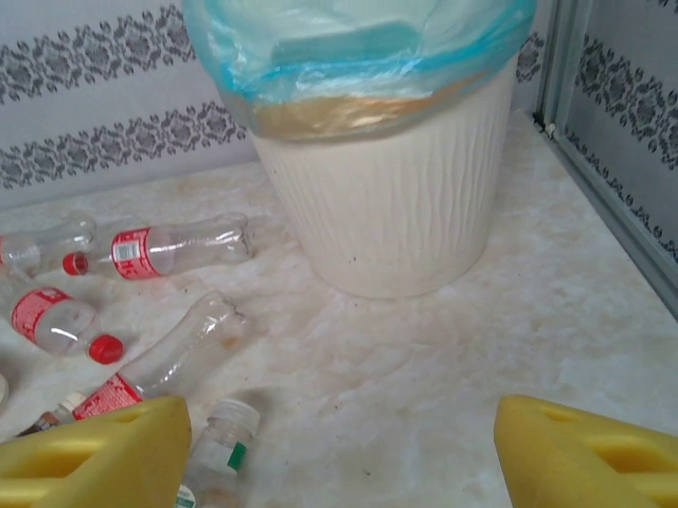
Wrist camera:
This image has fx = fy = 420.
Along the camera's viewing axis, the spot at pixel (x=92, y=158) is 68cm out.
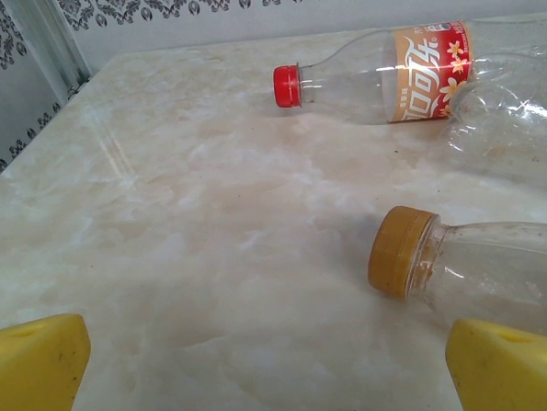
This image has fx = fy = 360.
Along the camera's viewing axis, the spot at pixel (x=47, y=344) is 8cm out.
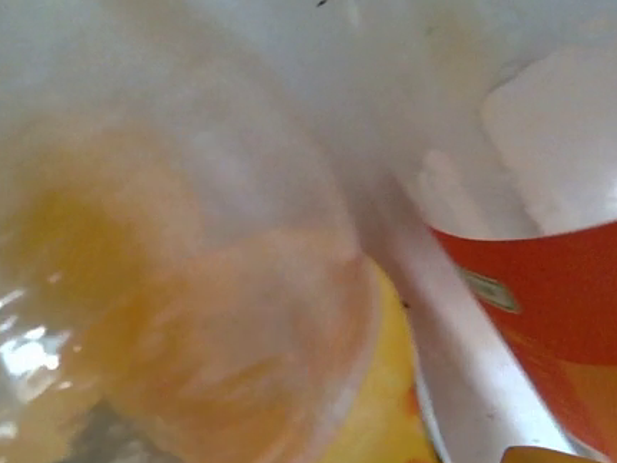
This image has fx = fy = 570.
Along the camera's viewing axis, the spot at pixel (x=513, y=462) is 9cm out.
